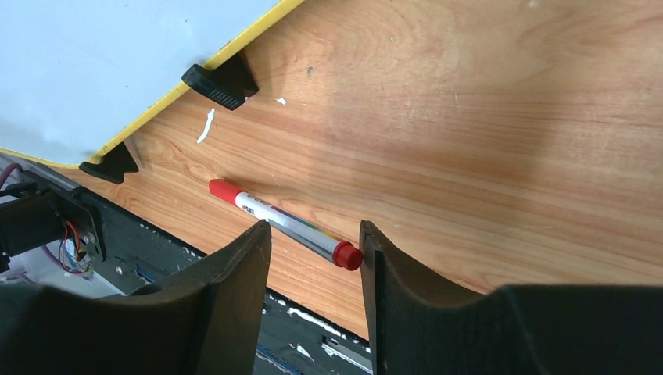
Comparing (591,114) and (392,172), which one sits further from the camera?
(392,172)

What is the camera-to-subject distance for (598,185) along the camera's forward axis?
0.393ft

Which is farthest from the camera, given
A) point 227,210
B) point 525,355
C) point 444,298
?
point 227,210

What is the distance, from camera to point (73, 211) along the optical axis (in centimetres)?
39.3

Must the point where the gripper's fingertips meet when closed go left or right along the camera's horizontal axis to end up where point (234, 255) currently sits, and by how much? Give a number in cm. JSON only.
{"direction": "left", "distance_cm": 2.3}

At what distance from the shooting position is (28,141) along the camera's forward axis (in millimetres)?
246

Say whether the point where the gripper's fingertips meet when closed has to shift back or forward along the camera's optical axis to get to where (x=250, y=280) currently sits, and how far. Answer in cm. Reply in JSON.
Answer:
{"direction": "back", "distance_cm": 3.9}

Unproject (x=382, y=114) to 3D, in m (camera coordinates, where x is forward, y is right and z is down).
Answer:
(0.156, 0.025, -0.033)

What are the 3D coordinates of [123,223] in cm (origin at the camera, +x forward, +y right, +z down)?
(35.1, -21.5, 4.0)

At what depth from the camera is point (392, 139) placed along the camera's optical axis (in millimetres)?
158

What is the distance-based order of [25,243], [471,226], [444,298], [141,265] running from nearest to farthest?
[444,298], [471,226], [141,265], [25,243]

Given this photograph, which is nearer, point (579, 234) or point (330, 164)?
point (579, 234)

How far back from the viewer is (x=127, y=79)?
0.18 metres

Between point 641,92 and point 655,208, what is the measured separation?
0.04 m

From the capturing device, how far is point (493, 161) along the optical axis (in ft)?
0.45

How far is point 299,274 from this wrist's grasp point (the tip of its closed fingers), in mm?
85

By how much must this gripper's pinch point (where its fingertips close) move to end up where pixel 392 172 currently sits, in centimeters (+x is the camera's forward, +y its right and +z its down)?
(1.4, 3.7, -2.6)

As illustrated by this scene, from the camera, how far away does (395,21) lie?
140 mm

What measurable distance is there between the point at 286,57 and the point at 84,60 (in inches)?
3.98

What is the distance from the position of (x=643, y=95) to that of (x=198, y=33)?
0.17 metres

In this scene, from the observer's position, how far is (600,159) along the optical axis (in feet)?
0.39

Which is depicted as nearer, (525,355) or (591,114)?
(525,355)

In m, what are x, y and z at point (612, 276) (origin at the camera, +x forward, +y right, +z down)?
(0.126, 0.108, 0.035)

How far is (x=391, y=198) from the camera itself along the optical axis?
0.550 feet

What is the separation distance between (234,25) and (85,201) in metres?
0.35

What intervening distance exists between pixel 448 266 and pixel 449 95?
0.265 ft

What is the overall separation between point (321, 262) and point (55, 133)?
20.9cm
